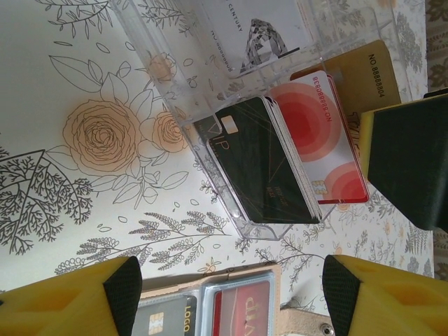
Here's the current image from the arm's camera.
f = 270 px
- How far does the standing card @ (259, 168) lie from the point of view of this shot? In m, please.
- 0.172 m
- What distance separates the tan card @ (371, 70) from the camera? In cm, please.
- 14.6 cm
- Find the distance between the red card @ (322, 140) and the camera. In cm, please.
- 16.6 cm
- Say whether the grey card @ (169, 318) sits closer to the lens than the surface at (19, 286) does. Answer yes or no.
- no
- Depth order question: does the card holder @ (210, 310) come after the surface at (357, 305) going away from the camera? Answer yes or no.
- yes
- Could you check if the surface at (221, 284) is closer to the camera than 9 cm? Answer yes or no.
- no
